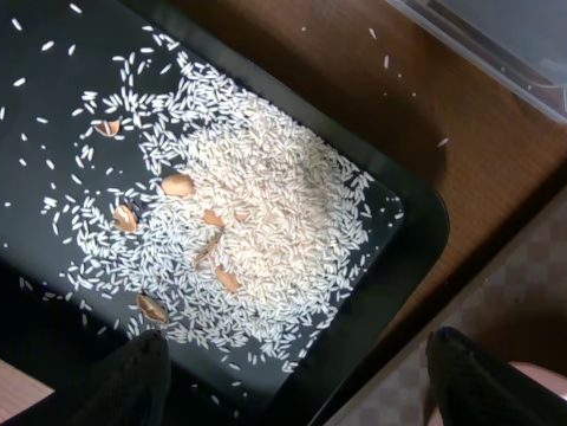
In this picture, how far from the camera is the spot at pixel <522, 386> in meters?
approximately 0.063 m
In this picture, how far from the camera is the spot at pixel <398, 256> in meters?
approximately 0.206 m
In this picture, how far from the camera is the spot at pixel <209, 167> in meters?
approximately 0.210 m
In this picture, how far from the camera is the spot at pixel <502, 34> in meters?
approximately 0.188 m
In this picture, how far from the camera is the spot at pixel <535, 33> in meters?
approximately 0.187 m
